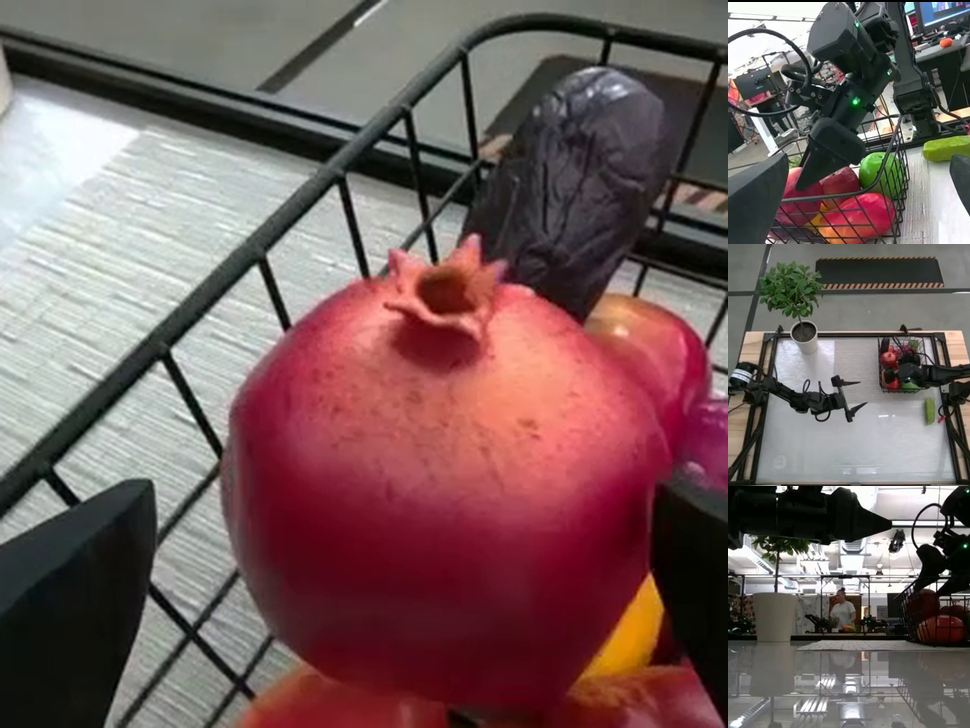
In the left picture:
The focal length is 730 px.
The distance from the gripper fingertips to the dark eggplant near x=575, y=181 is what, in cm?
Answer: 10.1 cm
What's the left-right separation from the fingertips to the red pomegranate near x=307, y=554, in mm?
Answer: 16 mm to the left
